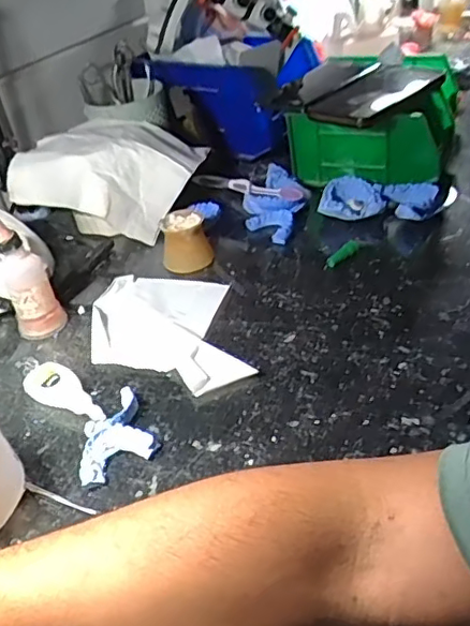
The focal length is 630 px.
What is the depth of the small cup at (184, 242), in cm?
63.1
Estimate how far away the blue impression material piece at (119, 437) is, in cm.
45.9
